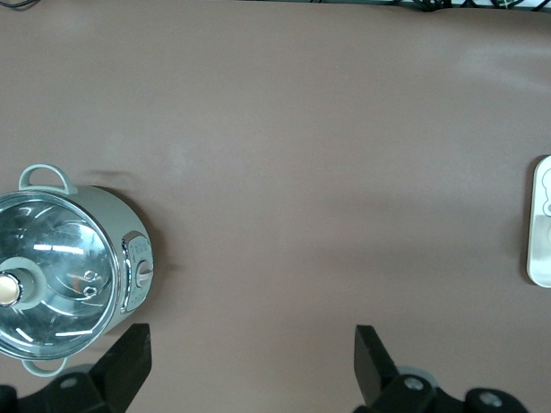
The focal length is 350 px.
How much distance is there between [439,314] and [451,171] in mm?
246

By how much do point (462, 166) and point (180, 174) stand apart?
0.474 metres

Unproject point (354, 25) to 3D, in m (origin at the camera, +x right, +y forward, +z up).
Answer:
(0.128, 0.567, 0.294)

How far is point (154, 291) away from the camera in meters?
0.610

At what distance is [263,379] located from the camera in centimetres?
61.3

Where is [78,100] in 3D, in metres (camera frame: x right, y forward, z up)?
(-0.336, 0.590, 0.180)

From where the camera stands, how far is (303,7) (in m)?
0.567

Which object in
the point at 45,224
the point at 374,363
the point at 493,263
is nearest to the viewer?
the point at 374,363

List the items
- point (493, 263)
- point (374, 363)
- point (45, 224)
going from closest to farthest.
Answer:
point (374, 363) < point (45, 224) < point (493, 263)

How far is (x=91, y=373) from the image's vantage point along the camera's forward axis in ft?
0.379

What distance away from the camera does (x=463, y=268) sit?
1.928 ft

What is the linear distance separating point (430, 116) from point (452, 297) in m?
0.309

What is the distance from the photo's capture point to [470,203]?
58.0cm

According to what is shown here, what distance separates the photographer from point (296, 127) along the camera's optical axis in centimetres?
58.1

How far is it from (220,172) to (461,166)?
403 millimetres

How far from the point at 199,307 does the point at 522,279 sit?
22.00 inches

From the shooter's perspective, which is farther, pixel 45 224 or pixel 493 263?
pixel 493 263

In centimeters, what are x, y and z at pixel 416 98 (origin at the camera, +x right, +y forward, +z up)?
(23.1, 57.1, 17.6)

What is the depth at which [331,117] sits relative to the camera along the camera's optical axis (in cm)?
57.8

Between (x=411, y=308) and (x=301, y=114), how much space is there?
0.382 metres

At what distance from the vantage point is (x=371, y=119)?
1.889ft

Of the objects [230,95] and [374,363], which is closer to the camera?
[374,363]
